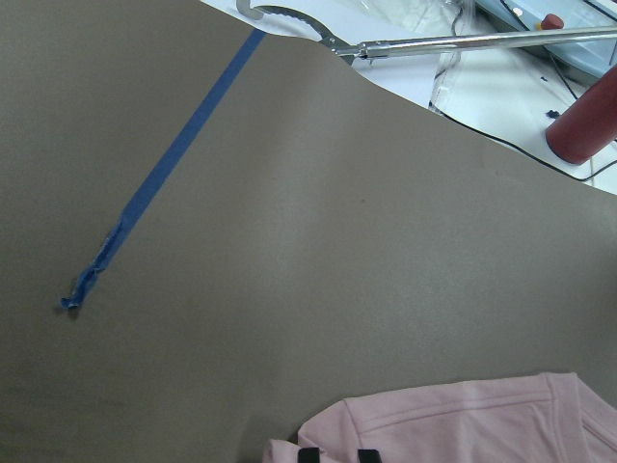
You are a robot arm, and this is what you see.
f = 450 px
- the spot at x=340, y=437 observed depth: 9 in.
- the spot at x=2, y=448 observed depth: 7 in.
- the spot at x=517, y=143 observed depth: 22 in.
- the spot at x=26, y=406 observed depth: 7 in.
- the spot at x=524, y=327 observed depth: 11 in.
